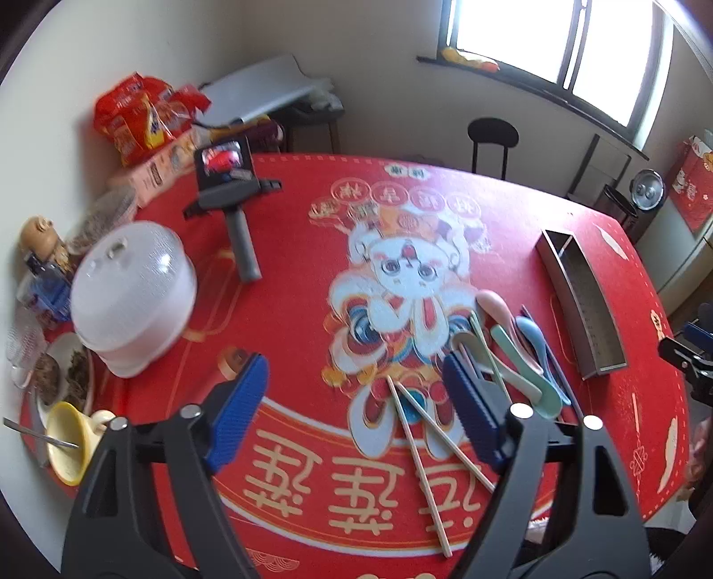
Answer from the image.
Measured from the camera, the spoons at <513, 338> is 0.319m away.
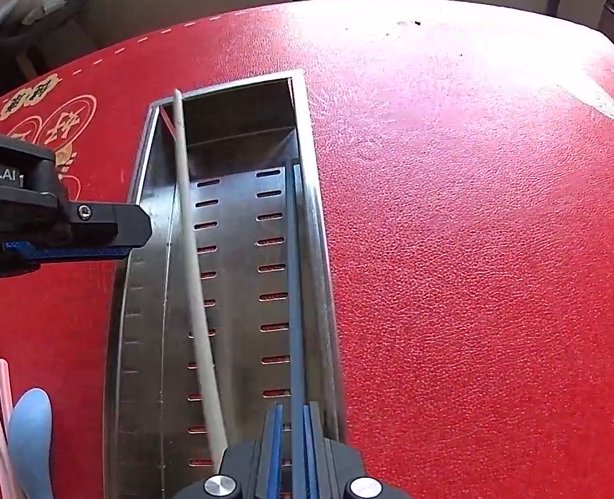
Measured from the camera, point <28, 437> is 0.147m away.
